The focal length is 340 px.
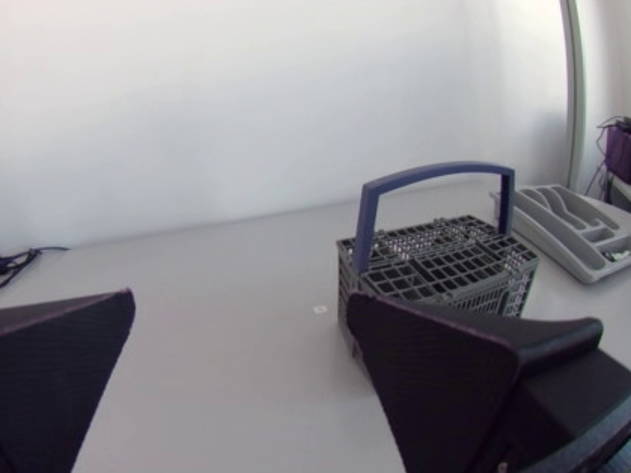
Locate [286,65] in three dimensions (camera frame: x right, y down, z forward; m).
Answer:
(-0.051, -0.381, 0.696)

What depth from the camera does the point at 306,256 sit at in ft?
2.054

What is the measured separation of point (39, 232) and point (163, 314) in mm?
476

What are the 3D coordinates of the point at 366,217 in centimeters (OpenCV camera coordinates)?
(5.0, -1.8, 33.1)

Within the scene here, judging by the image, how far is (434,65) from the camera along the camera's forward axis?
0.824 meters

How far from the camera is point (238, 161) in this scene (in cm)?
74.4

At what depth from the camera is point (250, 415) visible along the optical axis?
31.6cm

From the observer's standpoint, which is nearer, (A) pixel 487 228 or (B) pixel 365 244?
(B) pixel 365 244

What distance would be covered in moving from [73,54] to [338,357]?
0.763 metres

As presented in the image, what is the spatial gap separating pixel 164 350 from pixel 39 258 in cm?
50.8

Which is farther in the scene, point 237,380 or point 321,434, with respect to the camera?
point 237,380

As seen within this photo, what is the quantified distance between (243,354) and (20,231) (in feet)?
2.210

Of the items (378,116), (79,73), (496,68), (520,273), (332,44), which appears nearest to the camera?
(520,273)

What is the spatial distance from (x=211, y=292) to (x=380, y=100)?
61.7 cm

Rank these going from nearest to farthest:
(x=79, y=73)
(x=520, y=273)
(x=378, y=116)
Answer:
(x=520, y=273) < (x=79, y=73) < (x=378, y=116)

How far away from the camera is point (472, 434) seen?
0.177 feet

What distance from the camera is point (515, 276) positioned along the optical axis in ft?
1.163

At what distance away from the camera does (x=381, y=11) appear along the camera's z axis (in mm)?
717

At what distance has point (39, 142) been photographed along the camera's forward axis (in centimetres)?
55.5

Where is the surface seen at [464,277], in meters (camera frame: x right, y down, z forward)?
(0.156, 0.043, 0.329)

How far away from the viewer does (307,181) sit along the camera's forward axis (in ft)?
2.699

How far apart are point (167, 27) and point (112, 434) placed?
73.1cm

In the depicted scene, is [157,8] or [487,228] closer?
[487,228]
